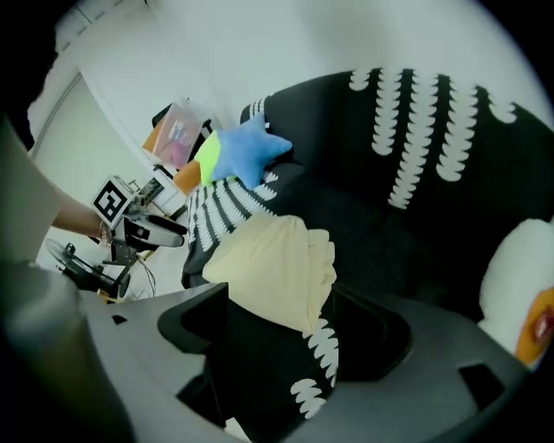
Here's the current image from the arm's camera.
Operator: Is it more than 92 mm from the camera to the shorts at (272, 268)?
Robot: yes
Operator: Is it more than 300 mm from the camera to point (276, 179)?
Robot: yes
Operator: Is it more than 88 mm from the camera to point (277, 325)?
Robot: yes
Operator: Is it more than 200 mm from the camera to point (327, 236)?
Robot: yes
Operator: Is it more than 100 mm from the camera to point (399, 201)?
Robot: yes
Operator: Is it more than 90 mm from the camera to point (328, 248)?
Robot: yes
